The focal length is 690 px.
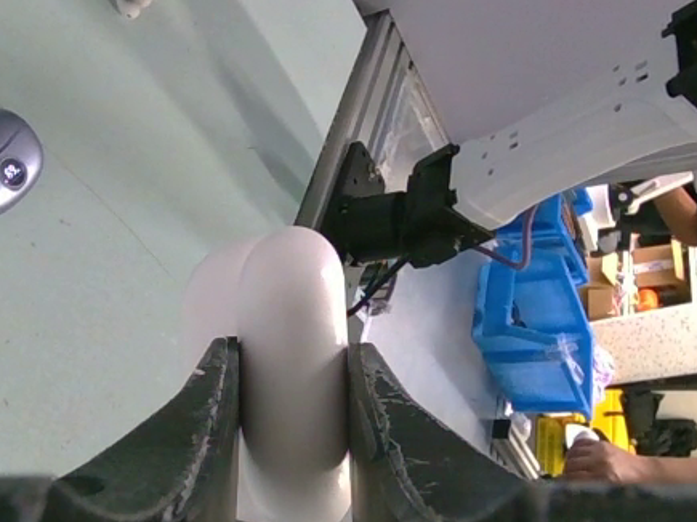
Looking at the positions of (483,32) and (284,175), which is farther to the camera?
(483,32)

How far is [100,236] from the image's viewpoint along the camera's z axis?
1.374 ft

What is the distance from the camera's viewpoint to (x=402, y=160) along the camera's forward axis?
2.692 ft

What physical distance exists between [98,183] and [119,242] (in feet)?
0.129

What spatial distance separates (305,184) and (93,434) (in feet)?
1.033

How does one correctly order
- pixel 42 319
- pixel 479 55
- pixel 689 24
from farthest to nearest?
pixel 479 55, pixel 689 24, pixel 42 319

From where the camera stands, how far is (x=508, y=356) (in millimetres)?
948

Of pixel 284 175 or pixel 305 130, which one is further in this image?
pixel 305 130

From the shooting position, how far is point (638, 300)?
4112mm

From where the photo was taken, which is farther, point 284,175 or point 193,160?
point 284,175

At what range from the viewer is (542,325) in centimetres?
107.9

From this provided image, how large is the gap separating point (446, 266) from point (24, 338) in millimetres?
621

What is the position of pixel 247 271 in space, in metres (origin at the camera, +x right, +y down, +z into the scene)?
(-0.022, 0.002, 0.146)

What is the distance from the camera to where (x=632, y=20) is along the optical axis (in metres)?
0.783

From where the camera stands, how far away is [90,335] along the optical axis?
404 millimetres

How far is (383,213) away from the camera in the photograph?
638 mm

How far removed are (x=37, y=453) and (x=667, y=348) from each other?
4.196 meters

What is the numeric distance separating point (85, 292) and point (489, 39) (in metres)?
0.613

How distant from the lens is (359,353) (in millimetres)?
134

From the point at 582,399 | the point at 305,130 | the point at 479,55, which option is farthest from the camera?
the point at 582,399

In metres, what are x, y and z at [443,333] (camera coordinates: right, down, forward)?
(0.117, 0.092, 0.875)

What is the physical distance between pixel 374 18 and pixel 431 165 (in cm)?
31.5

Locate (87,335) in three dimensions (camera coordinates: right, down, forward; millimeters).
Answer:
(-156, 44, 402)
